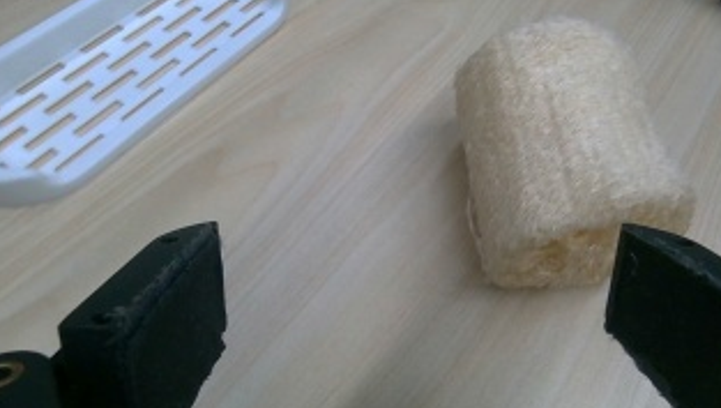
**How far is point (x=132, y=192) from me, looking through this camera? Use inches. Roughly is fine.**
It's roughly 7 in from the lens.

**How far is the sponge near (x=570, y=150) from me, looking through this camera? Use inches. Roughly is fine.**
It's roughly 5 in from the lens.

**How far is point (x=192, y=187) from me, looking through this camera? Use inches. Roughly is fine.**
It's roughly 8 in from the lens.

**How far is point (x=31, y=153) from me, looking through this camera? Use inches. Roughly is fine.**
It's roughly 8 in from the lens.

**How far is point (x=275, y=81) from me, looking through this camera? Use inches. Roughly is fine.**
It's roughly 9 in from the lens.

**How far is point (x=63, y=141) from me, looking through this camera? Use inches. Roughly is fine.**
It's roughly 8 in from the lens.

